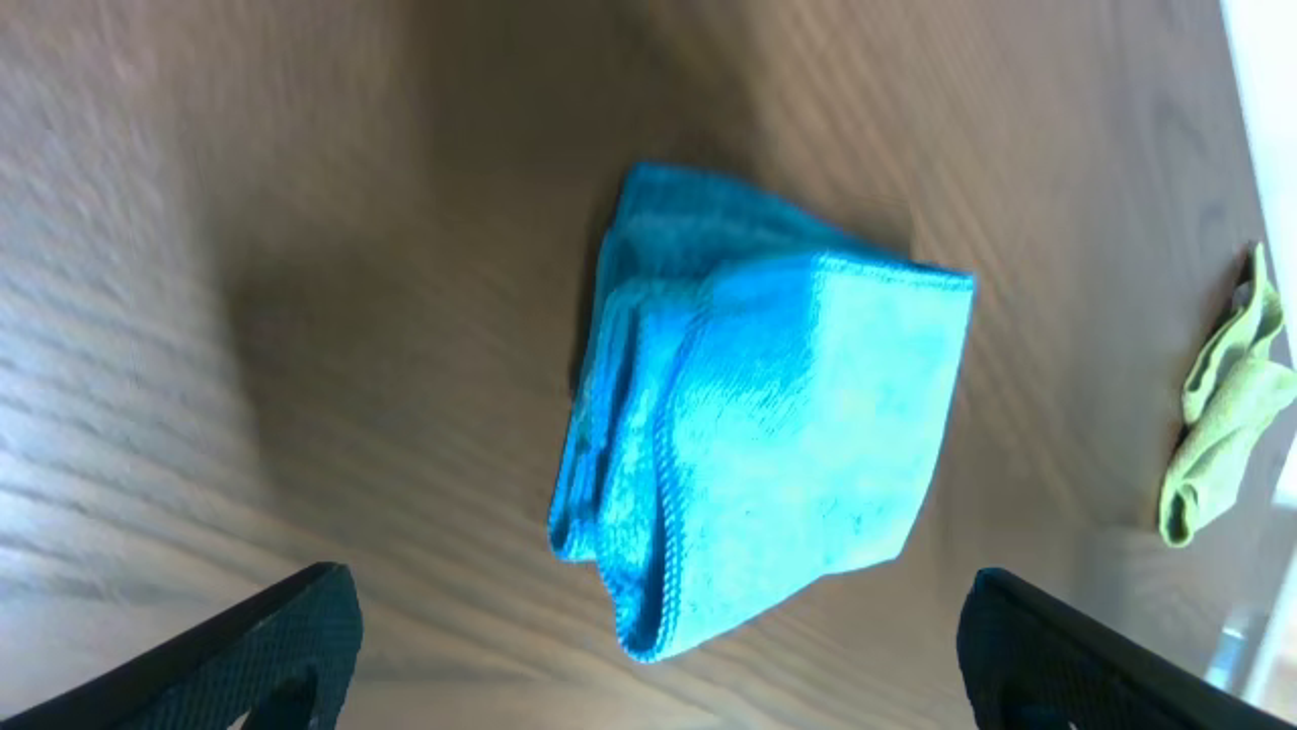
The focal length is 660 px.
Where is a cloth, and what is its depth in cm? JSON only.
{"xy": [763, 404], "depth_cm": 19.3}
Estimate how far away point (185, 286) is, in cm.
14.1
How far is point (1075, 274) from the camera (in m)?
0.388
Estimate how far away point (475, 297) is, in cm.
17.9
